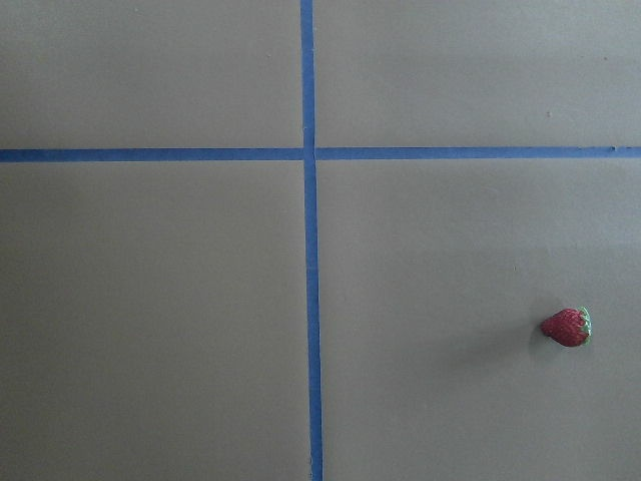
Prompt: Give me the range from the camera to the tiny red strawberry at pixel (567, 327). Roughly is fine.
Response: The depth is 38 cm.

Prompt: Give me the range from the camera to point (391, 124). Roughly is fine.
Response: The depth is 39 cm.

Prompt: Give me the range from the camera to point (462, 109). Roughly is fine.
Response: The depth is 39 cm.

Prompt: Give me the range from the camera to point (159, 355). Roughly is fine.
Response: The depth is 37 cm.

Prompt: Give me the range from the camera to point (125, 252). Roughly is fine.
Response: The depth is 37 cm.

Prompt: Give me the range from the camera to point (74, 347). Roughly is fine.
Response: The depth is 37 cm.

